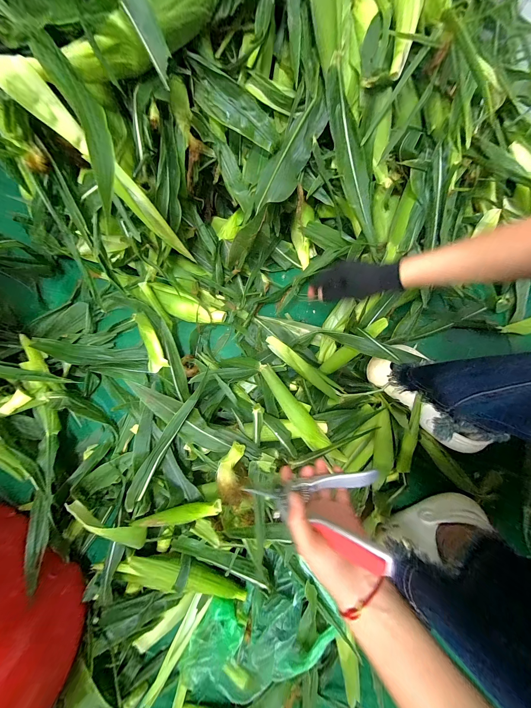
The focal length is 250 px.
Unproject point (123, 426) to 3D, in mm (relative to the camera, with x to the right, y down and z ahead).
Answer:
(-305, 155, 536)

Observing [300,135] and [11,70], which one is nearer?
[11,70]

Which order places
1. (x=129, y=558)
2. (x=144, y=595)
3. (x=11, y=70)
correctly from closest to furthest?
(x=11, y=70) < (x=129, y=558) < (x=144, y=595)

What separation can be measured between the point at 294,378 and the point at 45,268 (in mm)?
630

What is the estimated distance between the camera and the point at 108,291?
0.574 m

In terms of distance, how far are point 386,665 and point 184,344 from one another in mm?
531

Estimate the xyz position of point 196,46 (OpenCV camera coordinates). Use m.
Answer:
(-0.102, -0.450, 0.367)

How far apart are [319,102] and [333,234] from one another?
0.213 m

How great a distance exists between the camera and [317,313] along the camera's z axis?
575mm

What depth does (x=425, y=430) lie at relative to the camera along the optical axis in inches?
19.95

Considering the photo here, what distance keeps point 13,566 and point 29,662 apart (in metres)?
0.143

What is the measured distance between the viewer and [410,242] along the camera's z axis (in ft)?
1.553

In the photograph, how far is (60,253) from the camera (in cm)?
60.1

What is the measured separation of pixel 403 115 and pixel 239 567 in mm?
871

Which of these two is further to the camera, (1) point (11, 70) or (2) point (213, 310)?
(2) point (213, 310)

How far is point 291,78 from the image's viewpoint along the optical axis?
1.404 feet

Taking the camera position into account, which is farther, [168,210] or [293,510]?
[168,210]

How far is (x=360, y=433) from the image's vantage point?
0.452 metres

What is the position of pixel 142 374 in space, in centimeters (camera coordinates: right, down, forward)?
(-26.9, 4.5, 54.9)

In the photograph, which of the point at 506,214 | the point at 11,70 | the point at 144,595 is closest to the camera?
the point at 11,70

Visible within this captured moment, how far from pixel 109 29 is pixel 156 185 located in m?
0.151

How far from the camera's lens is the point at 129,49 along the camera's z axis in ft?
0.980

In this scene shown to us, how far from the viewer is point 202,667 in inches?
15.33
